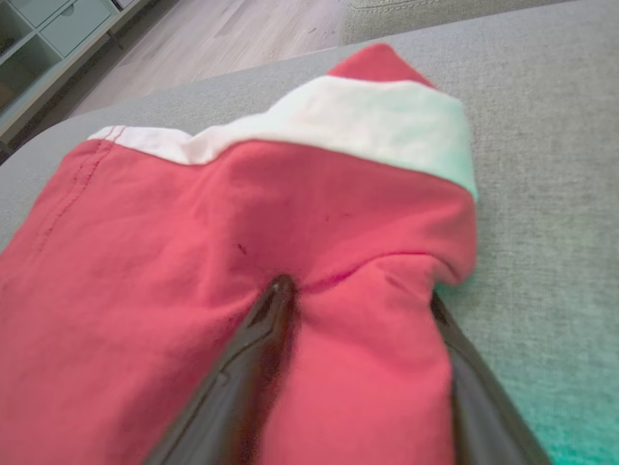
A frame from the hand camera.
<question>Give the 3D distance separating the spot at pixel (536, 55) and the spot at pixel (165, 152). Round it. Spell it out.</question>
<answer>sixteen centimetres</answer>
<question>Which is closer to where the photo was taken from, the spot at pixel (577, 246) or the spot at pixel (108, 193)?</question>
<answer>the spot at pixel (577, 246)</answer>
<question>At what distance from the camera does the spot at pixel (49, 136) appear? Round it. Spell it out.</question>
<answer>thirty-seven centimetres</answer>
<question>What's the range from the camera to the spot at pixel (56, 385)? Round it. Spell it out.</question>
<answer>nine centimetres</answer>
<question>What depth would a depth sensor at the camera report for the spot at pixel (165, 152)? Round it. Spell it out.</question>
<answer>thirteen centimetres</answer>
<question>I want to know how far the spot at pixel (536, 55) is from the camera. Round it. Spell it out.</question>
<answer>thirteen centimetres</answer>
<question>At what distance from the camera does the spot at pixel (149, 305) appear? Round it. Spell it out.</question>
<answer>nine centimetres</answer>
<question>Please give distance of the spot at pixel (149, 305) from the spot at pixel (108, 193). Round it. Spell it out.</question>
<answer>six centimetres</answer>
